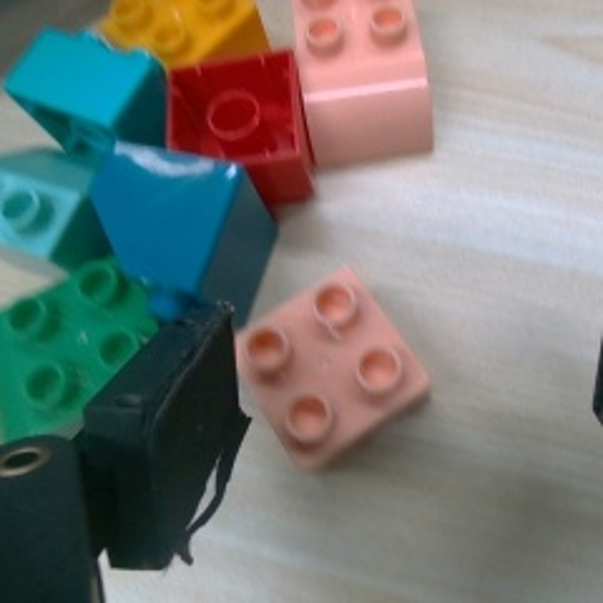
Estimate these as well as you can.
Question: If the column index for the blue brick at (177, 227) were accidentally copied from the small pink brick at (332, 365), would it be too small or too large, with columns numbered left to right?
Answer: too large

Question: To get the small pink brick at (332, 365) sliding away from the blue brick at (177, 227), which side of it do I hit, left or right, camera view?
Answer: left

